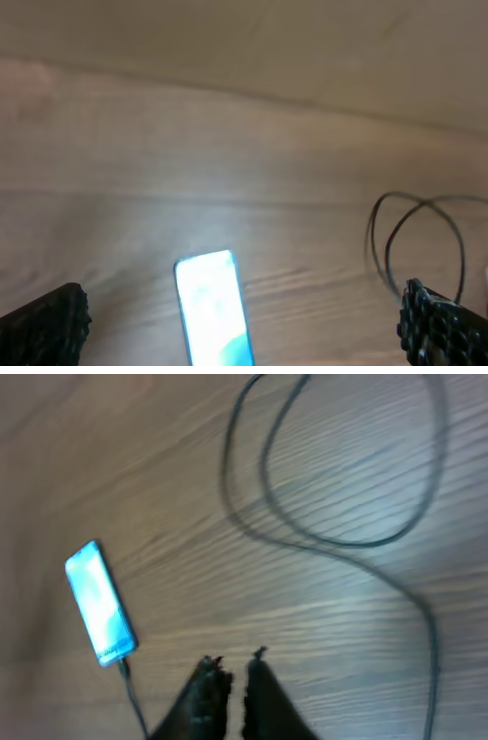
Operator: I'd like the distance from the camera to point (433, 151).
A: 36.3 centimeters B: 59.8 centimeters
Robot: B
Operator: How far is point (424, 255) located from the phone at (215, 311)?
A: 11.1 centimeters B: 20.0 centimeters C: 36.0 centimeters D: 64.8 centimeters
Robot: C
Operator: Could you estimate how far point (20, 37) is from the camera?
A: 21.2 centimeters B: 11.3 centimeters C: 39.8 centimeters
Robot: C
